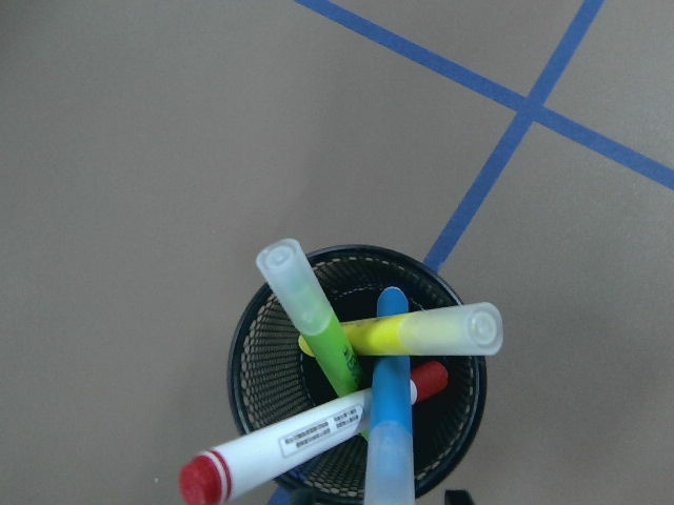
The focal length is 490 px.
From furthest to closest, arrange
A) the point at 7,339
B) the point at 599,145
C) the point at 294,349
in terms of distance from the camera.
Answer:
the point at 7,339, the point at 599,145, the point at 294,349

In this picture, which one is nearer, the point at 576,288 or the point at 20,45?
the point at 576,288

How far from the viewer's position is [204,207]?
0.288m

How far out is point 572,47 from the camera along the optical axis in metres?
0.272

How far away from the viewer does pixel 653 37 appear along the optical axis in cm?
26.7

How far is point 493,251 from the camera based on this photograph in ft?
0.851

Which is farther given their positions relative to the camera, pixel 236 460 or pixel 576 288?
pixel 576 288

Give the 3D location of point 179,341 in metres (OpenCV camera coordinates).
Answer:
(-0.090, 0.052, 0.276)

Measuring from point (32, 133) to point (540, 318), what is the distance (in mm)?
329

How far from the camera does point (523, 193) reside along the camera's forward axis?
0.860 feet

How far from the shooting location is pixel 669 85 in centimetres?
26.1

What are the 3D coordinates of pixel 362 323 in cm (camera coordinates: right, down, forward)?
(1.0, 2.9, 19.5)

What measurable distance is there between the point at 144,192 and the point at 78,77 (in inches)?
3.80

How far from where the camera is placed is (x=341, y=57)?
29.2 centimetres

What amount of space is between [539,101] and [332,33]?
129 mm

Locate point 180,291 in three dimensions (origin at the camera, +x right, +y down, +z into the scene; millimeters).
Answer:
(-91, 24, 281)

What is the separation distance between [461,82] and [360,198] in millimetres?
89

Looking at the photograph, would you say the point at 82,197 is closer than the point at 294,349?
No

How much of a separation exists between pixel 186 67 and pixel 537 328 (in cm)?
25.8

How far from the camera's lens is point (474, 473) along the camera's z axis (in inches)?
9.53

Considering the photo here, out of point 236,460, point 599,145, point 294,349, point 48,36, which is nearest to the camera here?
point 236,460

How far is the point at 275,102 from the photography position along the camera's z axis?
0.293 metres

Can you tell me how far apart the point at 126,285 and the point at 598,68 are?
0.969 feet
